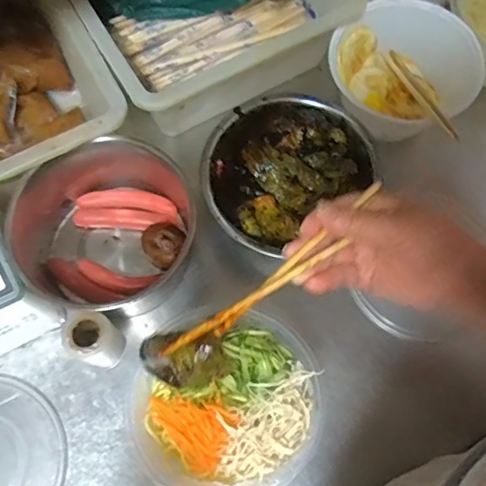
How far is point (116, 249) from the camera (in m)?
0.48
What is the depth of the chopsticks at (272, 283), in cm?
35.4
